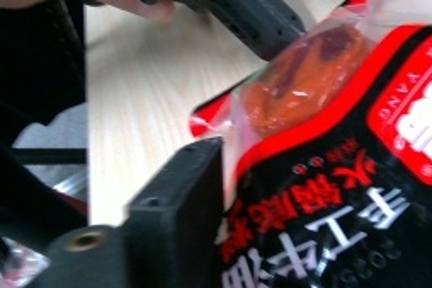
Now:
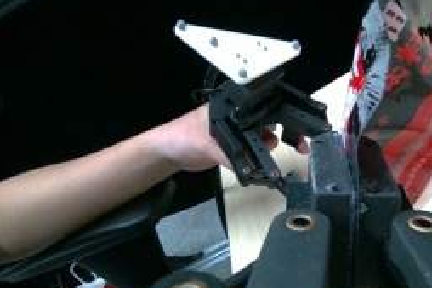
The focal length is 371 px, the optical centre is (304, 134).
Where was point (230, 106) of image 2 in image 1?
out of view
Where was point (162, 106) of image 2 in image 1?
out of view
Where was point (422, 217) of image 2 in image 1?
on the gripper
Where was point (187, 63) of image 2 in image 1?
out of view
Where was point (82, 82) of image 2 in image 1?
out of view
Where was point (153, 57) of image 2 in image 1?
out of view
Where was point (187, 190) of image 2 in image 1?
hidden
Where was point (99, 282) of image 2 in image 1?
hidden
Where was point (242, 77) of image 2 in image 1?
out of view
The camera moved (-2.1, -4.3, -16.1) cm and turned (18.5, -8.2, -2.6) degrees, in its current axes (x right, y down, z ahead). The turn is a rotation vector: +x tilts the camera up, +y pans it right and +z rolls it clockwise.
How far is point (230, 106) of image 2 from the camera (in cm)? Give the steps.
Match in image 1: out of view, so can't triangulate
Depth ≈ 31.4 cm
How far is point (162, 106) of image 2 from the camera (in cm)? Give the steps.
Match in image 1: out of view, so can't triangulate
Depth ≈ 109.2 cm
